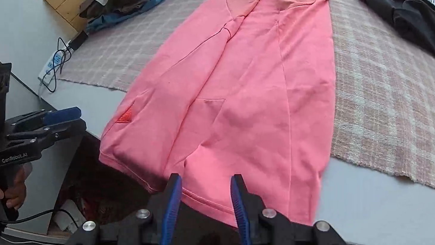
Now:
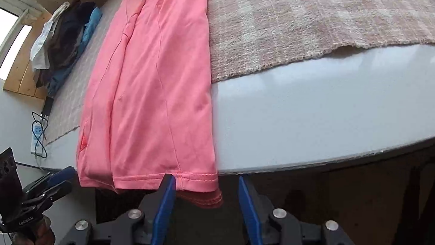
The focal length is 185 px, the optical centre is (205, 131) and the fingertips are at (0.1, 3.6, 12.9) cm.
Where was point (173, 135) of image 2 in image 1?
[291, 188]
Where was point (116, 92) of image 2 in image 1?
[201, 91]
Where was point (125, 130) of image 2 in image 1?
[211, 144]
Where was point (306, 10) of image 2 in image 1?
[397, 133]
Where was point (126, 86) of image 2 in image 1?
[221, 93]
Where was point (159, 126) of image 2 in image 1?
[277, 171]
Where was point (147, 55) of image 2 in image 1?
[262, 78]
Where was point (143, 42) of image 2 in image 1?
[254, 58]
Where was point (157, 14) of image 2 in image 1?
[276, 38]
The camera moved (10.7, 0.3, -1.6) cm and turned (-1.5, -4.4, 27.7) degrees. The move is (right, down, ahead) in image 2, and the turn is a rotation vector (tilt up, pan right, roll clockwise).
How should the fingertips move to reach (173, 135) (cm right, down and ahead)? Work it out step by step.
In image 1: (291, 188)
Lens distortion: noticeable, but triangulation still works here
With the camera's turn undone = (291, 188) rotated by (1.5, 4.4, -27.7) degrees = (324, 134)
Shift in x = 324 − 173 = 151 px
Pixels from centre = 324 − 205 = 119 px
Depth = (focal length × move right − pixels from centre × move ahead) / shift = (185 × 10.7 − 119 × (-1.6)) / 151 = (1979.5 − (-190.4)) / 151 = 2169.9 / 151 = 14.4 cm
Right of the camera = (x − centre x) × depth / focal length = (173 − 205) × 14.4 / 185 = -2.5 cm
Down from the camera = (y − centre y) × depth / focal length = (135 − 131) × 14.4 / 185 = 0.3 cm
From the fingertips = (right, down, depth) − fingertips = (-2.5, 0.3, 14.4) − (0.1, 3.6, 12.9) = (-2.6, -3.3, 1.5) cm
Between the fingers? no
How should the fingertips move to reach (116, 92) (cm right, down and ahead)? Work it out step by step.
In image 1: (201, 91)
Lens distortion: too large to triangulate
Depth by eye ≈ 21.6 cm
Right of the camera ≈ -11.6 cm
Down from the camera ≈ -4.9 cm
From the fingertips = (right, down, depth) − fingertips = (-11.6, -4.9, 21.6) − (0.1, 3.6, 12.9) = (-11.7, -8.5, 8.7) cm
Between the fingers? no
